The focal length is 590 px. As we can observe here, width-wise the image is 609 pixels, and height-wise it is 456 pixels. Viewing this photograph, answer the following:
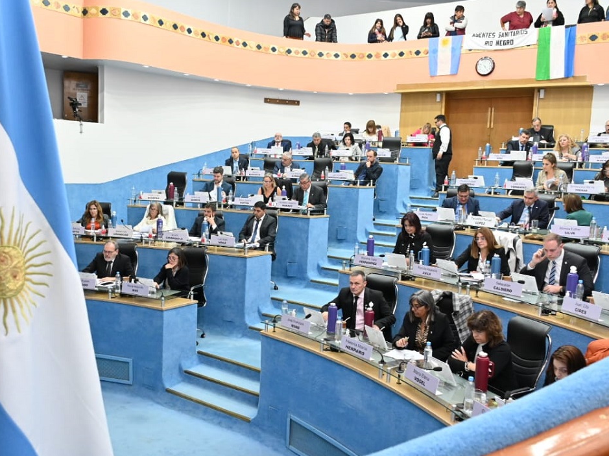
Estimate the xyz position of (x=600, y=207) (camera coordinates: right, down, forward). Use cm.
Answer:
(348, -24, 709)

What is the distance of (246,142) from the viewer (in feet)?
44.8

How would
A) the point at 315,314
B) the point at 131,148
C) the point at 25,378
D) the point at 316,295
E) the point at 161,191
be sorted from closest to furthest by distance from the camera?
1. the point at 25,378
2. the point at 315,314
3. the point at 316,295
4. the point at 161,191
5. the point at 131,148

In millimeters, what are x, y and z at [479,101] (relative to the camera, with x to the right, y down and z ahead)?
(3849, -2790, 13187)

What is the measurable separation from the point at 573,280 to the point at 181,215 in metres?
5.85

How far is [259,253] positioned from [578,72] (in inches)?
316

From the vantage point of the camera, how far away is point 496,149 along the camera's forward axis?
13199mm

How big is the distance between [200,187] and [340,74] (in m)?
4.65

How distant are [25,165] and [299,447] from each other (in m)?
4.06

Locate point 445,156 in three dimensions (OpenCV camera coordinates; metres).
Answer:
(2.41, -1.23, 10.28)

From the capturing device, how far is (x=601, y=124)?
458 inches

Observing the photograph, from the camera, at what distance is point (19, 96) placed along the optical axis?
46.0 inches

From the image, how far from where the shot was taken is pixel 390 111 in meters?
14.0

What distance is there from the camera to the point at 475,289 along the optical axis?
501cm

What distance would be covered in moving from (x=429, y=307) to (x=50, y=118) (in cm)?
362

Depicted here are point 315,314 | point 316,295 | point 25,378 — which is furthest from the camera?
point 316,295

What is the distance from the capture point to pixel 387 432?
376 centimetres

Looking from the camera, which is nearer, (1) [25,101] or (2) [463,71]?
(1) [25,101]

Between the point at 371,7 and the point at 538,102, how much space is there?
21.8 ft

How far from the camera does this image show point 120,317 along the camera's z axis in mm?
5890

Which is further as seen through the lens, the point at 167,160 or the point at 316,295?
the point at 167,160

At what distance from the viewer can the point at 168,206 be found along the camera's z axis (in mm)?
8208

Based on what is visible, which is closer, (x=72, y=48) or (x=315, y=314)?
(x=315, y=314)
